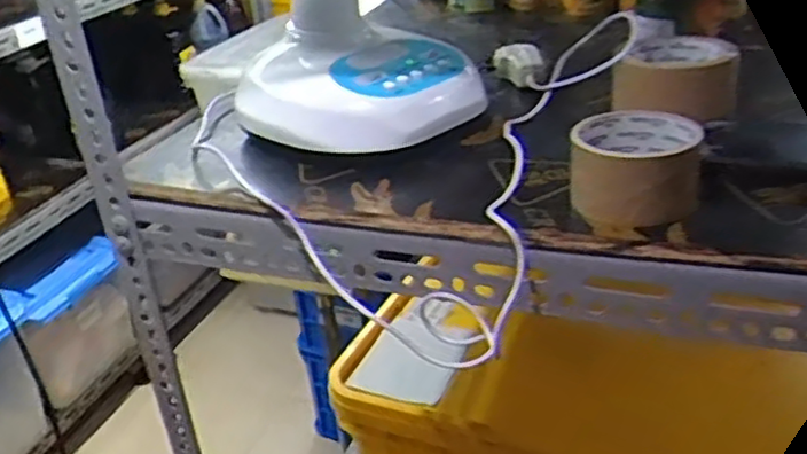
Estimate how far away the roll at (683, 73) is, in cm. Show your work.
Opposite edges: (612, 79), (738, 79)
Real size ~ 10.4 cm
Apparent size = 738 - 612 = 126 px
Focal length ~ 800 px
Distance from the camera = focal length * real size / apparent size = 800 * 10.4 / 126 = 66.0 cm
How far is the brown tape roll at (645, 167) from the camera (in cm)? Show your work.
Opposite edges: (569, 175), (700, 175)
Real size ~ 8.6 cm
Apparent size = 700 - 569 = 131 px
Distance from the camera = focal length * real size / apparent size = 800 * 8.6 / 131 = 52.5 cm
